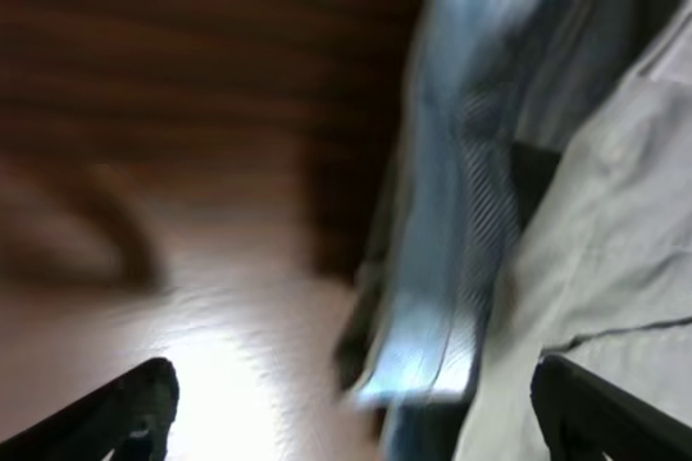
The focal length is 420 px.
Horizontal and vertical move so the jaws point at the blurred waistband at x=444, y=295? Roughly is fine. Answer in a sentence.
Before approaching the blurred waistband at x=444, y=295, the arm must first move 0.03 m to the right and 0.00 m up.
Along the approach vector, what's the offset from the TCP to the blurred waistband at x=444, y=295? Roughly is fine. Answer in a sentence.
The along-axis distance from the fingertips to the blurred waistband at x=444, y=295 works out to 0.03 m.
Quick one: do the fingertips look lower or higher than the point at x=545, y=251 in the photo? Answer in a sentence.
In the photo, the fingertips appear lower than the point at x=545, y=251.
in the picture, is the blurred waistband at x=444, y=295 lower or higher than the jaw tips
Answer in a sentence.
The blurred waistband at x=444, y=295 is higher in the picture.
